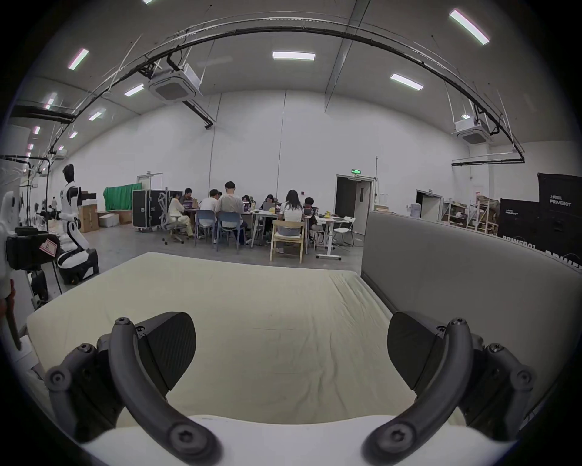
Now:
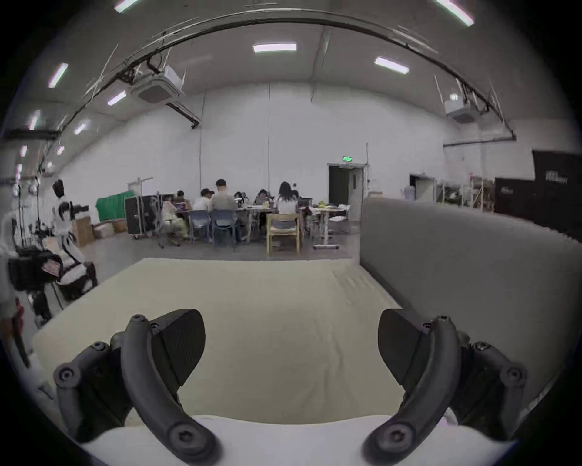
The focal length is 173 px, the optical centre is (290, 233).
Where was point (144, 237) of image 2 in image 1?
[149, 230]
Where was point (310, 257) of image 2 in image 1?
[312, 266]
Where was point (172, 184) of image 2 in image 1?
[180, 181]
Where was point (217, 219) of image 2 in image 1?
[223, 220]
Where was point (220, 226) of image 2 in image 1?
[226, 227]
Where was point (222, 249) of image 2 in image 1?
[226, 250]
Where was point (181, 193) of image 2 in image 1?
[189, 191]
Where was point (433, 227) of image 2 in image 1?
[436, 245]
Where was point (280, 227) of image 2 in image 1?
[285, 234]
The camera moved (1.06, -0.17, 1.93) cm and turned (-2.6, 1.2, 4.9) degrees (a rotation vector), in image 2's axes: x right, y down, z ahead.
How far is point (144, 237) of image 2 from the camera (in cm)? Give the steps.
In image 1: (149, 230)
Lens distortion: too large to triangulate
Depth by eye: about 426.9 cm
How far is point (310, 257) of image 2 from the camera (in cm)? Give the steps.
In image 1: (312, 266)
Lens distortion: small
Corrected for the turn = (312, 266) rotated by (2.6, -1.2, -4.9) degrees = (311, 256)
Parallax in x = 311 - 310 = 1 px, too small to triangulate
Depth by eye: about 284.7 cm
